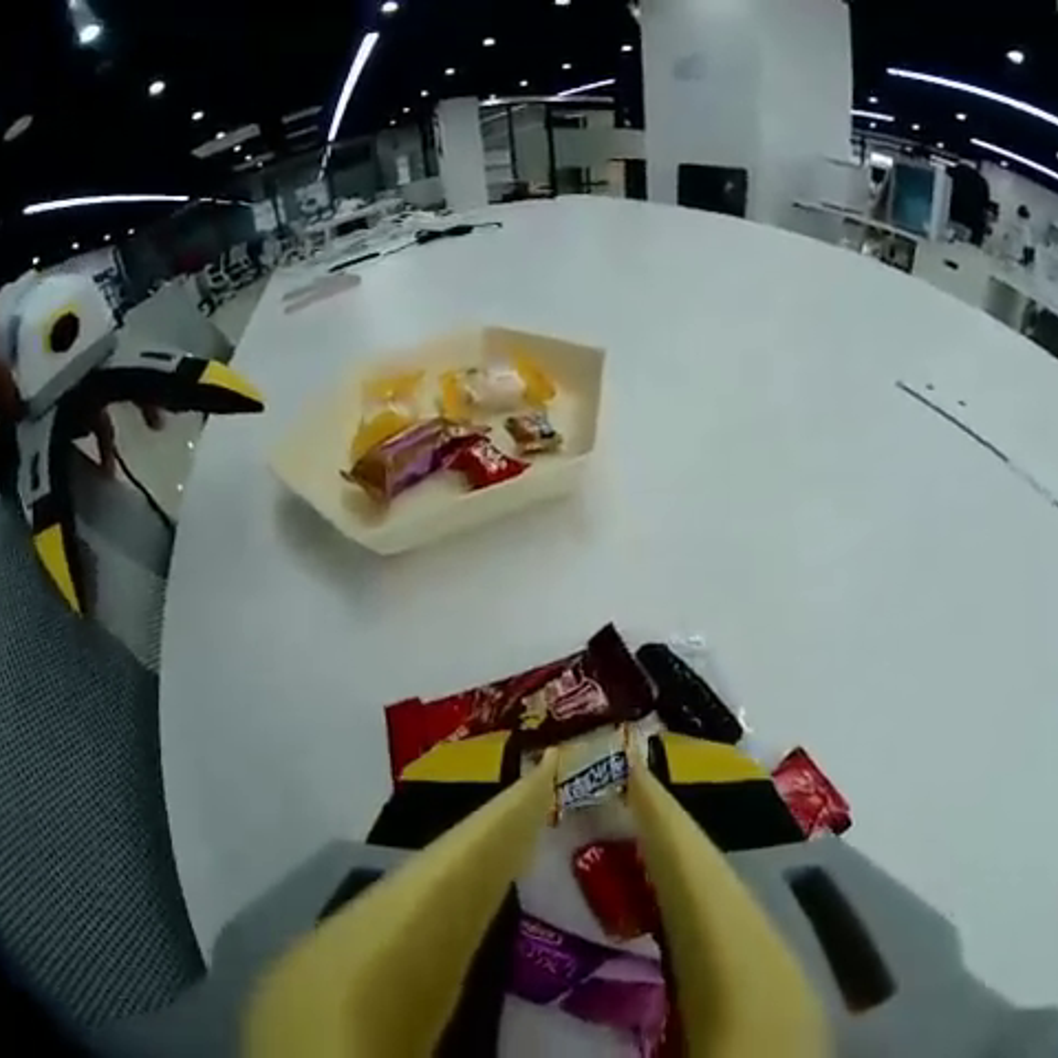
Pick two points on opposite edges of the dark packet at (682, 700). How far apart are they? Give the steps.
Physical size ≈ 2.0 cm
Edges: (663, 720), (704, 679)
Size in pixels = sqrt((704 - 663)^2 + (720 - 679)^2) = 58 px
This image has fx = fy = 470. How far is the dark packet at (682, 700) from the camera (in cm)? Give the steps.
Depth = focal length * physical size / size in pixels = 470 * 2.0 / 58 = 16.2 cm
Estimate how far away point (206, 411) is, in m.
0.223
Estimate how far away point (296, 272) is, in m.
0.958
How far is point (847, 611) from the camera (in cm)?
18.5
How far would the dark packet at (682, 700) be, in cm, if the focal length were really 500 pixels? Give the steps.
Depth = focal length * physical size / size in pixels = 500 * 2.0 / 58 = 17.2 cm
